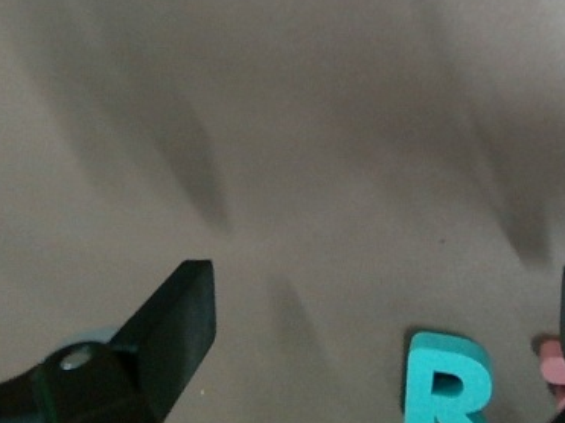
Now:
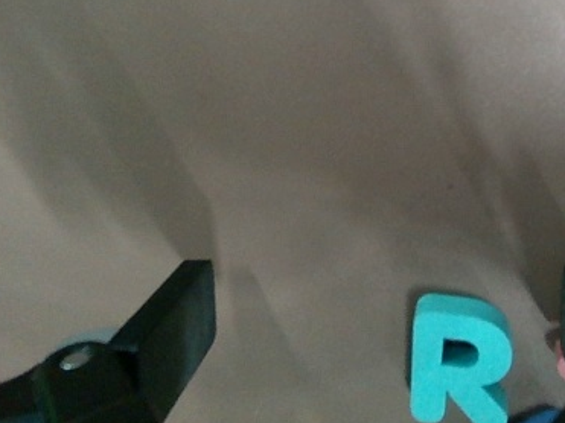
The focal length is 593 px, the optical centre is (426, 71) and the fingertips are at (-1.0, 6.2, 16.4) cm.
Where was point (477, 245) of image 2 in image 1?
[464, 291]
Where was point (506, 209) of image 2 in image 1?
[492, 238]
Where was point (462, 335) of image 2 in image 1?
[449, 369]
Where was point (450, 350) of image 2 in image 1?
[439, 381]
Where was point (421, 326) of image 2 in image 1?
[414, 360]
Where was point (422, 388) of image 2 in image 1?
[414, 414]
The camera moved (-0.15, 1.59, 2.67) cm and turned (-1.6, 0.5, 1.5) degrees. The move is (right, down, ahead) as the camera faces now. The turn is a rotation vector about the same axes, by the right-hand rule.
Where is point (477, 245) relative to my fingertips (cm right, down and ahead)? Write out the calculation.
Match in image 1: (464, 291)
Lens distortion: small
Corrected for the turn = (464, 291) rotated by (1.6, -0.5, -1.5) degrees = (464, 271)
Shift in y = 271 - 245 = 26 px
Pixels from centre = 271 - 71 = 200 px
Depth = (focal length * move down - pixels from centre * move ahead) / shift = (593 * 1.59 - 200 * 2.67) / 26 = (942.87 - 534) / 26 = 408.87 / 26 = 15.7 cm
Right of the camera = (x - centre x) * depth / focal length = (477 - 426) * 15.7 / 593 = 1.4 cm
Down from the camera = (y - centre y) * depth / focal length = (245 - 71) * 15.7 / 593 = 4.6 cm
Offset = (right, down, depth) - fingertips = (1.4, 4.6, 15.7) - (-1.0, 6.2, 16.4) = (2.4, -1.6, -0.7) cm
Between the fingers? maybe
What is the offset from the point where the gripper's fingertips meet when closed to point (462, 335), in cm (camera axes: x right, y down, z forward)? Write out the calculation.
Match in image 1: (449, 369)
Lens distortion: small
Corrected for the turn = (449, 369) rotated by (1.6, -0.5, -1.5) degrees = (451, 348)
Shift in y = 348 - 335 = 13 px
Pixels from centre = 348 - 71 = 277 px
Depth = (focal length * move down - pixels from centre * move ahead) / shift = (593 * 1.59 - 277 * 2.67) / 13 = (942.87 - 739.59) / 13 = 203.28 / 13 = 15.6 cm
Right of the camera = (x - centre x) * depth / focal length = (462 - 426) * 15.6 / 593 = 0.9 cm
Down from the camera = (y - centre y) * depth / focal length = (335 - 71) * 15.6 / 593 = 6.9 cm
Offset = (right, down, depth) - fingertips = (0.9, 6.9, 15.6) - (-1.0, 6.2, 16.4) = (1.9, 0.7, -0.8) cm
Between the fingers? yes
